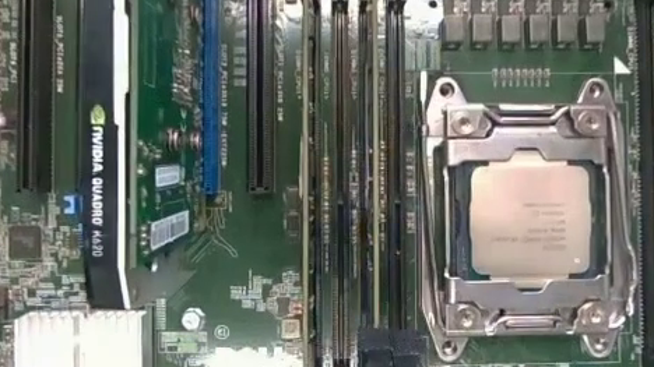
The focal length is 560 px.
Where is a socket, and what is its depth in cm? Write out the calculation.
Location: (530, 210)
Opposite edges: (528, 103), (528, 334)
Size in the image = 334 - 103 = 231 px
Real size ≈ 8.3 cm
Depth = focal length * real size / size in the image = 560 * 8.3 / 231 = 20.1 cm
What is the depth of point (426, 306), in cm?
20.0
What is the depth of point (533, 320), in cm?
19.8
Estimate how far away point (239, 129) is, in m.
0.203
